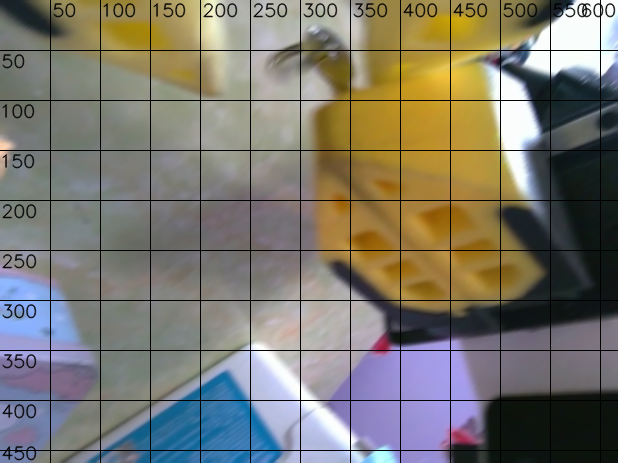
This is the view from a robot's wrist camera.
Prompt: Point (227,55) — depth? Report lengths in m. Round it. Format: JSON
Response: {"answer_m": 0.24}

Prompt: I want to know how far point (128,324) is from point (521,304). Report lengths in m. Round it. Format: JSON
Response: {"answer_m": 0.28}

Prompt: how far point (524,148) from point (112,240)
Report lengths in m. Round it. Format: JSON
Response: {"answer_m": 0.24}

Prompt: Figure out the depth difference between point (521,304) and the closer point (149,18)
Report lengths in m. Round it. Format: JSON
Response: {"answer_m": 0.04}

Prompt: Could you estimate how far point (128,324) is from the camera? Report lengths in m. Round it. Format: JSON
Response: {"answer_m": 0.30}

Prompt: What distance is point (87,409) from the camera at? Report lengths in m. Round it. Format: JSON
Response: {"answer_m": 0.32}

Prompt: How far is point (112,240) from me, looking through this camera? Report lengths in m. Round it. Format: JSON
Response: {"answer_m": 0.25}

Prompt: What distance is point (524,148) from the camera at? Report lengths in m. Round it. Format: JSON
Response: {"answer_m": 0.09}

